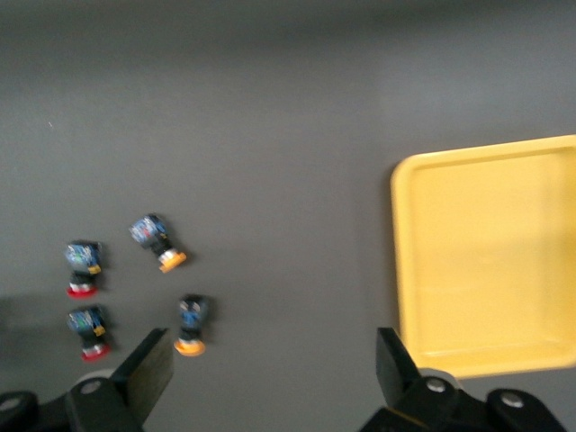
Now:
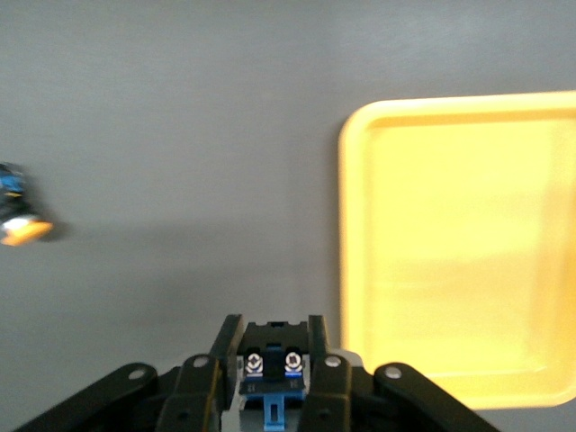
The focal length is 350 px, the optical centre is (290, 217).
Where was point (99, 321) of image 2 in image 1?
[217, 323]
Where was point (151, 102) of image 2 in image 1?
[255, 164]
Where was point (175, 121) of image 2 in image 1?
[272, 175]
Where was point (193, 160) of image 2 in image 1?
[285, 202]
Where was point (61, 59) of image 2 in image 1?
[194, 141]
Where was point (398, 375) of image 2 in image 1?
on the gripper
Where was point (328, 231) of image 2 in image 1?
[384, 245]
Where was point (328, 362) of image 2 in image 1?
on the gripper
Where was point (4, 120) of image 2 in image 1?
[154, 184]
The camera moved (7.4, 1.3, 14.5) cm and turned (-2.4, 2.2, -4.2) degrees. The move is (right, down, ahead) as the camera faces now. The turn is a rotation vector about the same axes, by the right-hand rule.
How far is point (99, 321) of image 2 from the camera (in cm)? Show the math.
Match in image 1: (217, 323)
Lens distortion: small
Corrected for the turn = (217, 323) rotated by (2.4, -2.2, 4.2) degrees = (197, 302)
Parallax in x = 197 - 99 = 98 px
Pixels from centre = 197 - 290 = -93 px
Depth = (focal length · move right - pixels from centre · move ahead) / parallax = (350 · 7.4 - (-93) · 14.5) / 98 = (2590 - (-1348.5)) / 98 = 3938.5 / 98 = 40.2 cm
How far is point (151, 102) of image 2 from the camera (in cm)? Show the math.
Match in image 1: (255, 164)
Lens distortion: small
Corrected for the turn = (255, 164) rotated by (2.4, -2.2, 4.2) degrees = (246, 146)
Parallax in x = 246 - 151 = 95 px
Pixels from centre = 246 - 290 = -44 px
Depth = (focal length · move right - pixels from centre · move ahead) / parallax = (350 · 7.4 - (-44) · 14.5) / 95 = (2590 - (-638)) / 95 = 3228 / 95 = 34.0 cm
